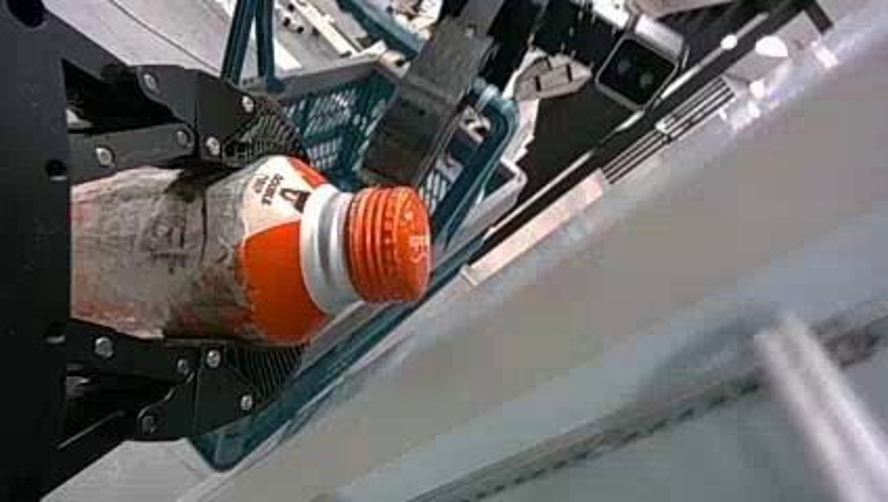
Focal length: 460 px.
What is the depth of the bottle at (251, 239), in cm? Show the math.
True size ~ 5.3 cm
Edges: (251, 166), (251, 337)
Apparent size = 337 - 166 = 171 px
Depth = focal length * true size / apparent size = 460 * 5.3 / 171 = 14.3 cm
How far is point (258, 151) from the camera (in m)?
0.150
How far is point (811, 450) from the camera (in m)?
0.114
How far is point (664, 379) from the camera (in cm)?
19.5
